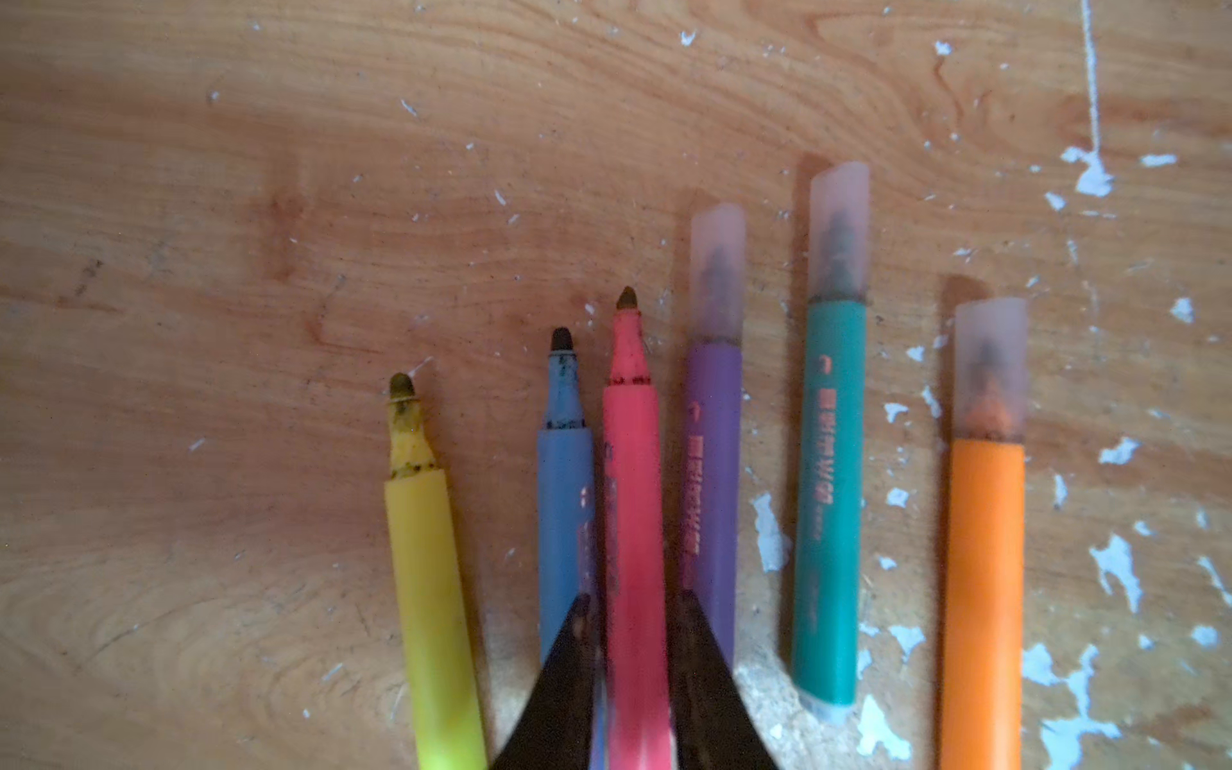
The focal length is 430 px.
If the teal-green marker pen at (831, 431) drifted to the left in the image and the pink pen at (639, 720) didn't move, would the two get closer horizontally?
yes
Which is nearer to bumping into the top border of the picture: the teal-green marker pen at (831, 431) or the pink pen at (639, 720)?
the teal-green marker pen
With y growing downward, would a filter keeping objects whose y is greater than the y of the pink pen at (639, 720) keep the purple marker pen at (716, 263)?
no
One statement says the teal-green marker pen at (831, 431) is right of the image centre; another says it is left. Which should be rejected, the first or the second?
the second
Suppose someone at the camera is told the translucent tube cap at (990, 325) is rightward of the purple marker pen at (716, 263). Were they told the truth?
yes
